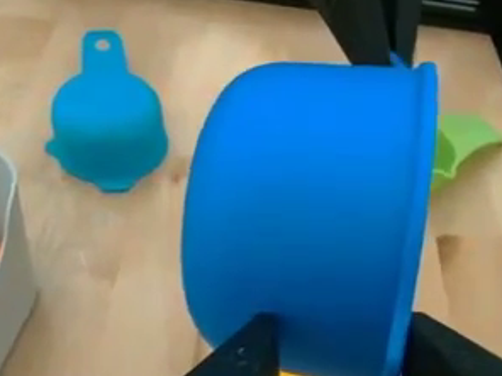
the blue cup seen at (309, 182) est. width:
2 inches.
